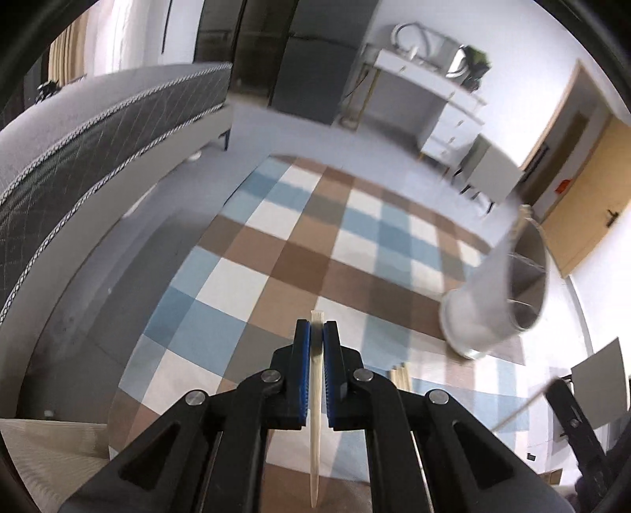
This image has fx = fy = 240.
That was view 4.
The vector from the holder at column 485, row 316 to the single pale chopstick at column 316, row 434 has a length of 0.227 metres.
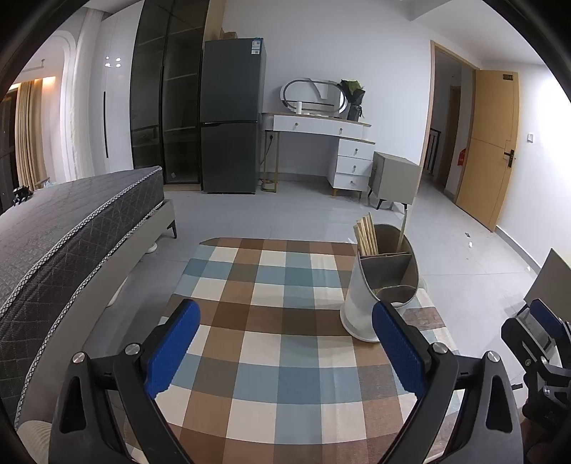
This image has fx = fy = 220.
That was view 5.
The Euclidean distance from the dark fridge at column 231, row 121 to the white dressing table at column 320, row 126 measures 0.716 metres.
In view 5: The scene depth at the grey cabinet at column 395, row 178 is 1.633 metres.
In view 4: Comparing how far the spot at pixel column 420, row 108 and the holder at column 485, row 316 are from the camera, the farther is the spot at pixel column 420, row 108.
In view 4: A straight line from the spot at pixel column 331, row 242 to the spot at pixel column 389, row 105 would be 2.077 metres long.
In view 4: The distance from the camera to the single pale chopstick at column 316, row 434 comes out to 0.115 metres.
